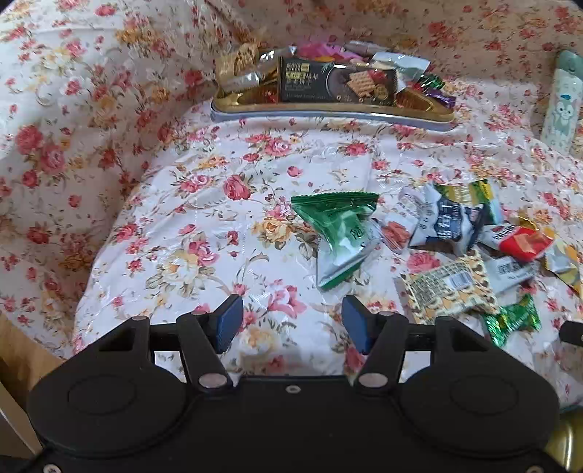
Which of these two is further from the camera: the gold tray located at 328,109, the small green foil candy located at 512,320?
the gold tray
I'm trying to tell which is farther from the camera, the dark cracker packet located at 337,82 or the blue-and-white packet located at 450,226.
the dark cracker packet
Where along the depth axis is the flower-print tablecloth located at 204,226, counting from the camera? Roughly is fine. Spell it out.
twenty-two centimetres
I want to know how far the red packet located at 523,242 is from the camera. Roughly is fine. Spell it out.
sixteen centimetres
